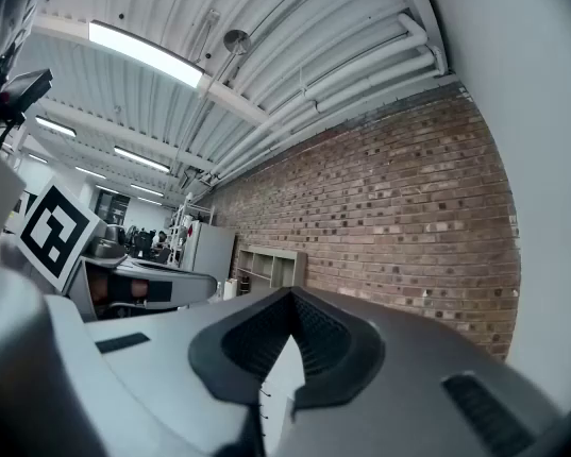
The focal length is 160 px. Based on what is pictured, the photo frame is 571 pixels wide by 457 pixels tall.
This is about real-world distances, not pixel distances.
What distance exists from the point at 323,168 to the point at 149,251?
4.405 meters

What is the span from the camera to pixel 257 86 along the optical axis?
130.3cm

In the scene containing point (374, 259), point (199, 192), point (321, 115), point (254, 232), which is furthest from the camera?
point (199, 192)

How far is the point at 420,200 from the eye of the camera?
754 mm

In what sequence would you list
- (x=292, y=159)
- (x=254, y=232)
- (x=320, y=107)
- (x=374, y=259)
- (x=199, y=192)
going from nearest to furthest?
(x=374, y=259)
(x=320, y=107)
(x=292, y=159)
(x=254, y=232)
(x=199, y=192)

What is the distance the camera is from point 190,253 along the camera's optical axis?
1.771 metres

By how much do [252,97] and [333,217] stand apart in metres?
1.579

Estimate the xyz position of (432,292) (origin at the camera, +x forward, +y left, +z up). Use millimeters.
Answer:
(639, -755, -356)

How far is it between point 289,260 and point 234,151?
1557 millimetres

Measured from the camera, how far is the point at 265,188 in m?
1.961

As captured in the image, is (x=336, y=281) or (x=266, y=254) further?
(x=266, y=254)

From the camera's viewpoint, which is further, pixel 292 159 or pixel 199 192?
pixel 199 192

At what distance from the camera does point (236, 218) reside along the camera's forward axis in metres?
2.368

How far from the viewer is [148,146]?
214.7 cm

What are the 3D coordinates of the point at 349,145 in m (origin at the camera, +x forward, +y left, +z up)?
(1.175, -0.532, 0.689)

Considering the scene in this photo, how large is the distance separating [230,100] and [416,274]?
2.111m

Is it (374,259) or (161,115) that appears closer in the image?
(374,259)

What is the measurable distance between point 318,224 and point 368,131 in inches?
34.15

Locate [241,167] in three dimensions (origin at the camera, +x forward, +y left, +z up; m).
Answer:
(2.259, 0.658, 0.905)

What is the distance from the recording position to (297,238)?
1415 mm

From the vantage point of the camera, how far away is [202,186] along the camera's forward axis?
349.6 cm

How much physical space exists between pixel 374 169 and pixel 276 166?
1211 mm

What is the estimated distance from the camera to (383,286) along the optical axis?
0.841 metres
